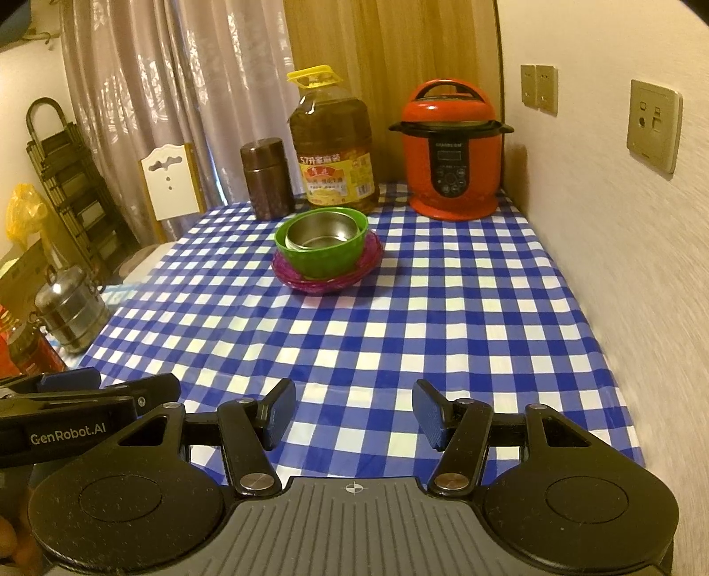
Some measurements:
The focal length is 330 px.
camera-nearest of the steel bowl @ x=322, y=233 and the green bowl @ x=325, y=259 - the green bowl
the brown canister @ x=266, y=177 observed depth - 73.6 centimeters
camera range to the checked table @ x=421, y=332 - 43.6 centimeters
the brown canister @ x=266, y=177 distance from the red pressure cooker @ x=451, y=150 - 43.5 centimeters
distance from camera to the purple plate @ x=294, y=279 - 50.2 centimeters
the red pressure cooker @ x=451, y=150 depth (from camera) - 55.1 centimeters
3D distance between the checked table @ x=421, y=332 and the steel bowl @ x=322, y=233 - 24.1 centimeters
